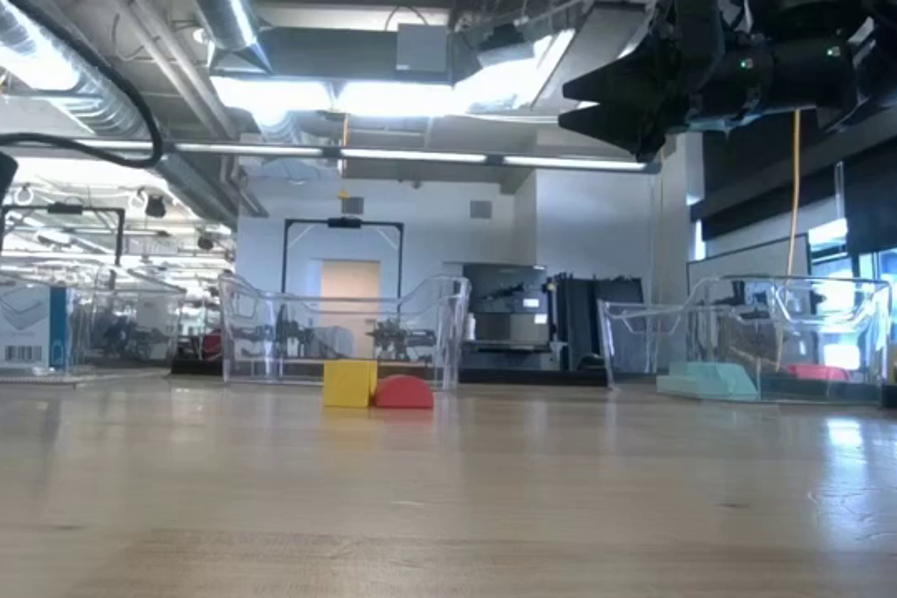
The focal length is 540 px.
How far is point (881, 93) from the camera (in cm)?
42.5
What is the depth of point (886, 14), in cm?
39.0
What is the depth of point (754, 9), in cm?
44.5
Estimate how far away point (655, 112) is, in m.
0.488
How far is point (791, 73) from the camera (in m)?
0.414
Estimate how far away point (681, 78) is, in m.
0.380
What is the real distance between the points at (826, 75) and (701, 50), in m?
0.128
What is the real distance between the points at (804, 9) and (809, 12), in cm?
0.8
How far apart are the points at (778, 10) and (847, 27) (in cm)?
5.2
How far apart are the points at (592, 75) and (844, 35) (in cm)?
19.7
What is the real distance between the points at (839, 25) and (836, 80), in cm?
5.6
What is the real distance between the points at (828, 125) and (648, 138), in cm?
14.3
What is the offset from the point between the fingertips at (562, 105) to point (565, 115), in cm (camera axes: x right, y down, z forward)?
1.1, 0.1, 2.4
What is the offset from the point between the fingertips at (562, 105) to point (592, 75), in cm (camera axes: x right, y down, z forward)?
1.2, -1.0, -3.9
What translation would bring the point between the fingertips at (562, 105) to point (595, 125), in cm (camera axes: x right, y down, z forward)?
3.7, 1.1, 1.9
